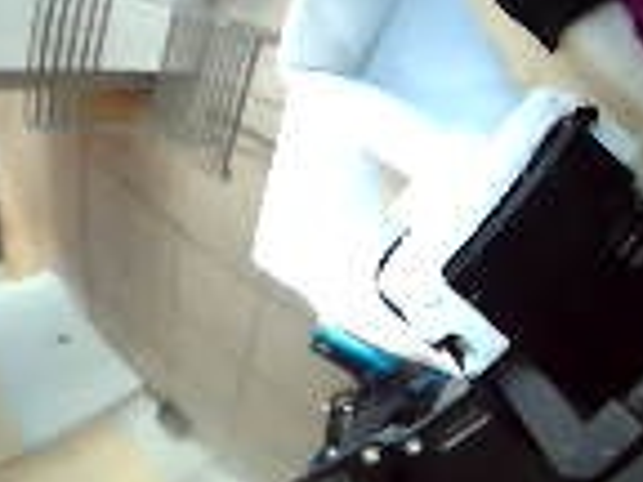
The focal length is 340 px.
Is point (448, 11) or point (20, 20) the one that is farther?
point (20, 20)

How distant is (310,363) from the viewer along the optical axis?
1701mm

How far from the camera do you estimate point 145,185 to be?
190.7 centimetres

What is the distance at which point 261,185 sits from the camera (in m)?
1.461

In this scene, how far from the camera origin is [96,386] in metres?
2.760

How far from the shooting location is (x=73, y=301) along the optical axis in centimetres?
337.2

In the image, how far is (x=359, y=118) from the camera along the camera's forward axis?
233 millimetres

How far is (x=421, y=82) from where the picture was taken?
0.315 m

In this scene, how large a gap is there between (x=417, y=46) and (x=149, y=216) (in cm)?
203.3

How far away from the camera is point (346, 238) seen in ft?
1.436

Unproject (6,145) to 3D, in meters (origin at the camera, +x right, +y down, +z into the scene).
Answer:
(-4.495, -0.982, 3.567)

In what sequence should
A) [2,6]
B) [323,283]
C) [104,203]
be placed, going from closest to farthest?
[323,283]
[2,6]
[104,203]

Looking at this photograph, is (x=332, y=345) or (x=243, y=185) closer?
(x=332, y=345)

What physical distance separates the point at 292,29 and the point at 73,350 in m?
3.883

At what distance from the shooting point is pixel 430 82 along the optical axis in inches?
12.29

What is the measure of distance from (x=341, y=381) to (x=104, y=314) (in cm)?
242.7

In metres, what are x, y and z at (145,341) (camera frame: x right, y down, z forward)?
(-1.366, 0.878, 2.596)

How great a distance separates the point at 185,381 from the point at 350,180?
2.567 m

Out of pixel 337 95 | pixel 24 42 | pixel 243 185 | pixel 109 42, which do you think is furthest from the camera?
pixel 243 185

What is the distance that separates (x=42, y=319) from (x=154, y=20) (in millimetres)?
3599

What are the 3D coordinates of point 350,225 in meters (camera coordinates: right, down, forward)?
(0.036, -0.018, 0.427)

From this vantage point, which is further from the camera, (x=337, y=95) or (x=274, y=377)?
(x=274, y=377)

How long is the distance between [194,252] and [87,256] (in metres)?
1.651
